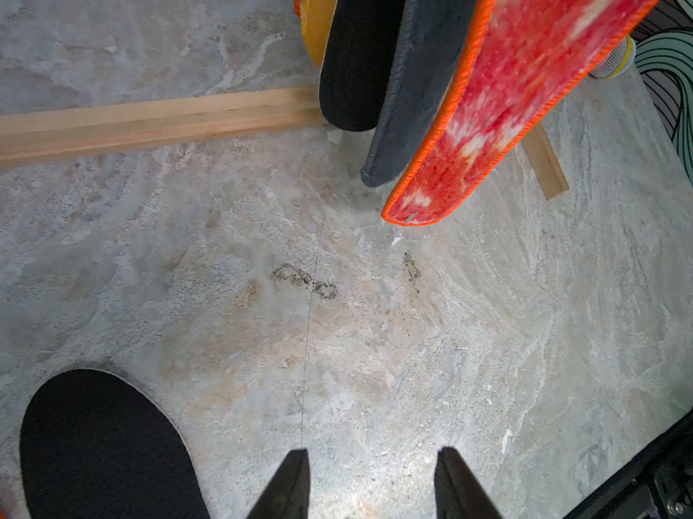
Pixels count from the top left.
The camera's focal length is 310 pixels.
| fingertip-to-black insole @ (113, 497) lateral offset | left by 16 centimeters |
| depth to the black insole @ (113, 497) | 19 centimeters |
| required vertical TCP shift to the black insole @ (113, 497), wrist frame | down by 11 centimeters |
